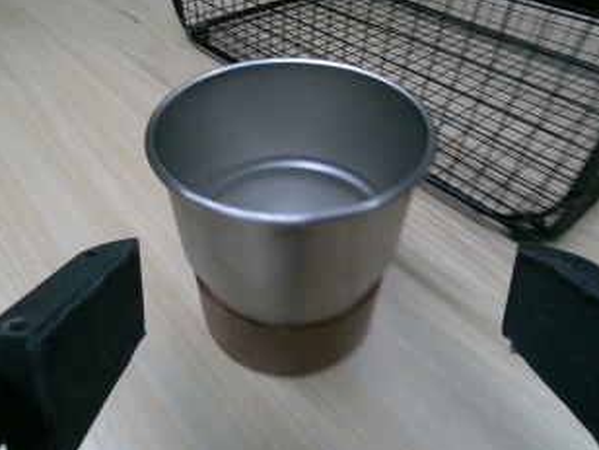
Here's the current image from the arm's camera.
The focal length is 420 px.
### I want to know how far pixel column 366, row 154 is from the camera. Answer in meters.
0.152 m

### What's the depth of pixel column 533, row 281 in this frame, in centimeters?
8.3 cm

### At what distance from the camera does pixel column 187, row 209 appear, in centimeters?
10.1 cm

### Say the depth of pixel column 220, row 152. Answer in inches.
6.0 in

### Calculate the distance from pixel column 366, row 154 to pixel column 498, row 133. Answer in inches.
5.6 in

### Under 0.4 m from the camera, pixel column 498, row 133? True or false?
true

